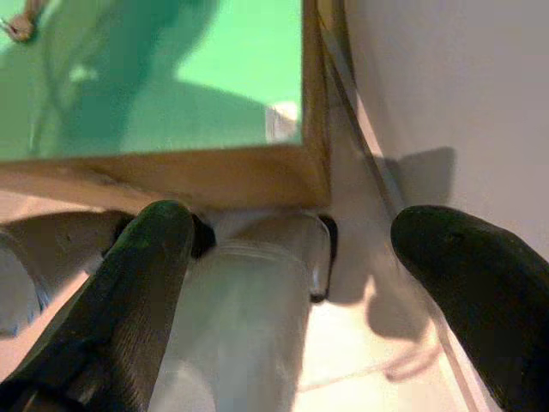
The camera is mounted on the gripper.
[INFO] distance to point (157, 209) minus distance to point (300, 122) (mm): -159
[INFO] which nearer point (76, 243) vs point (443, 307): point (443, 307)
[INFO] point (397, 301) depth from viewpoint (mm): 634
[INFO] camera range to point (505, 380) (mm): 68
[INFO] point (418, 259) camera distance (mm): 92
